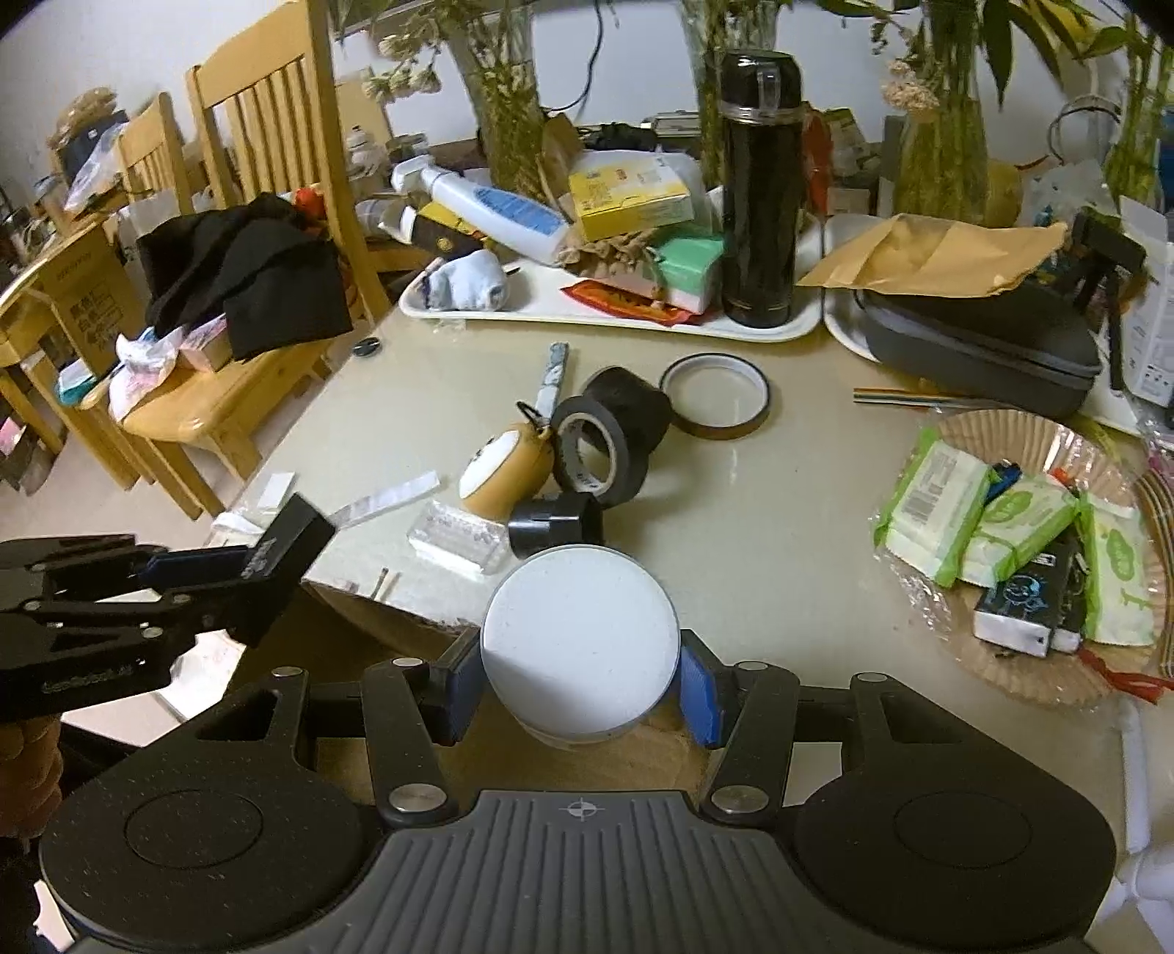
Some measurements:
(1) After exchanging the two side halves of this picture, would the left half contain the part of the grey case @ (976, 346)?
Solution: Yes
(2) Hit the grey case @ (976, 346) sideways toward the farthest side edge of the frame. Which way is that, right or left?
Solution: Left
